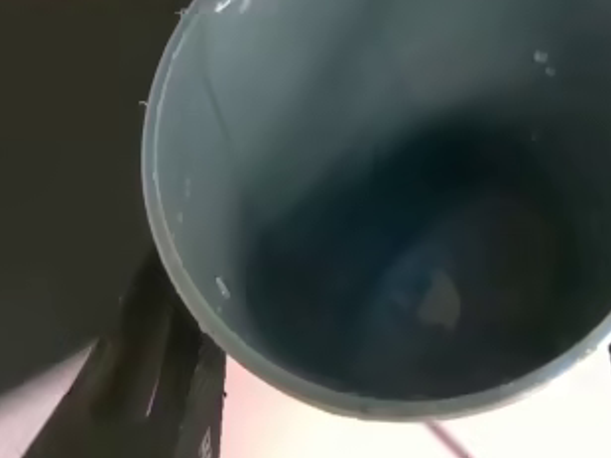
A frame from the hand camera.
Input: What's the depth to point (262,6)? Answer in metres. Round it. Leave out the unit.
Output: 0.10
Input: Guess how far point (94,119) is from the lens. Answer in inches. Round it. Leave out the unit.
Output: 11
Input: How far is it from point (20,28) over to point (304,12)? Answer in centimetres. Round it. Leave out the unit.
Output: 19
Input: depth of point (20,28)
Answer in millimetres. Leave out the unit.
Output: 252
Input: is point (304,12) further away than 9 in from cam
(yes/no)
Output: no
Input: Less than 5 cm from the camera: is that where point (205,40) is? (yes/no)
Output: no
